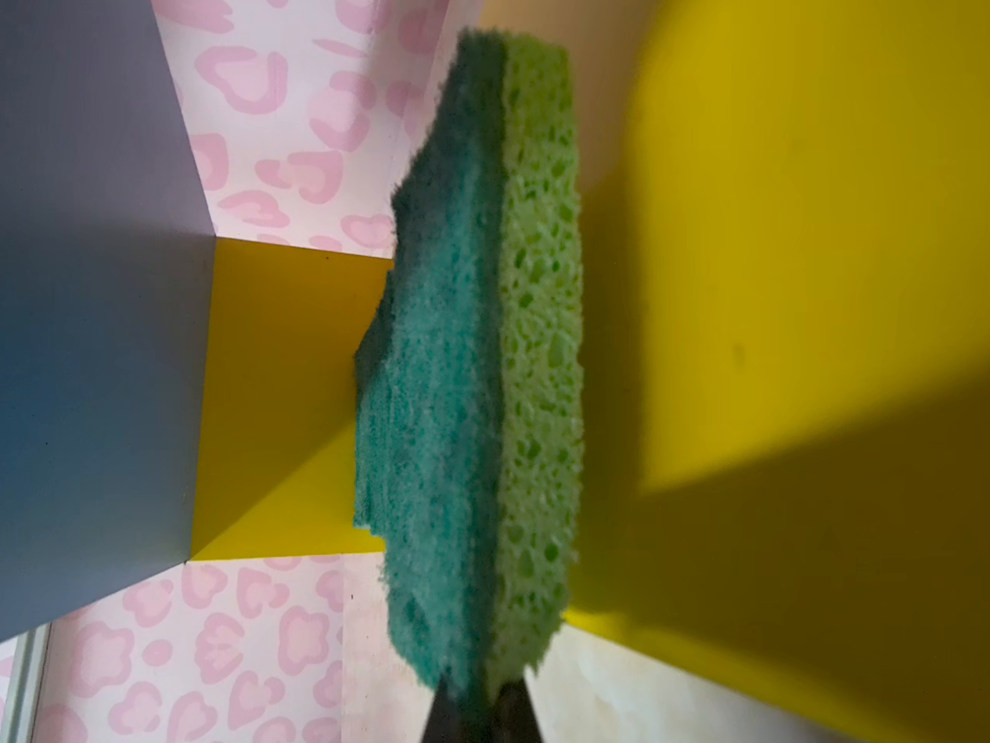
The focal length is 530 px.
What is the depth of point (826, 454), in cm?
6.3
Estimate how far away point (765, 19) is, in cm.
7.3
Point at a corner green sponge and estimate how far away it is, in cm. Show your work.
Position in the image: (467, 366)
Opposite edges: (467, 722), (471, 31)
Size in pixels = √((471 - 467)² + (722 - 31)²) = 691 px
Actual size ≈ 10.3 cm
Depth = focal length × actual size / size in pixels = 530 × 10.3 / 691 = 7.9 cm
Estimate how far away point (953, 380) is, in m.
0.05
